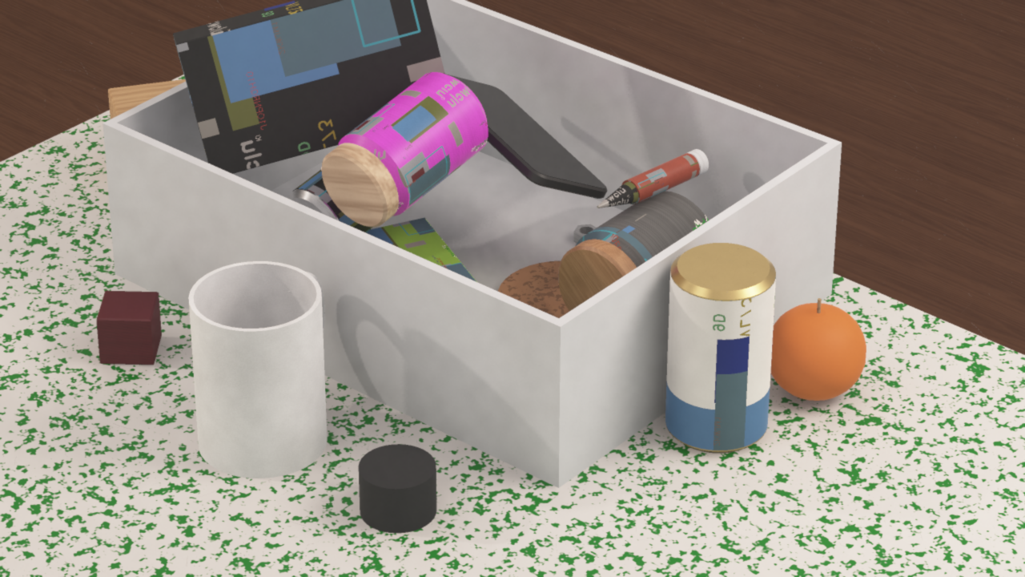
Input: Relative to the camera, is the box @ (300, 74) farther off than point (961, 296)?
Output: Nope.
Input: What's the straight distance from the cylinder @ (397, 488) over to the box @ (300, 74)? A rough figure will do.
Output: About 0.3 metres, straight-line.
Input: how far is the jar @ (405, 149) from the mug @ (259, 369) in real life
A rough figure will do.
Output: ~0.2 metres
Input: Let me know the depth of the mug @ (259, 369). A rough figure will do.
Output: Estimated at 1.9 metres.
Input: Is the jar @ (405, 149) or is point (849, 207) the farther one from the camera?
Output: Point (849, 207), it's more distant.
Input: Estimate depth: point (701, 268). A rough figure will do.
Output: Somewhere near 1.9 metres.
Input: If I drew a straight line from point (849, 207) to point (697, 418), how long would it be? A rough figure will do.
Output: The distance is about 1.5 metres.
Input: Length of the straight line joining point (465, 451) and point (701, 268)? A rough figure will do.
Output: Close to 0.2 metres.
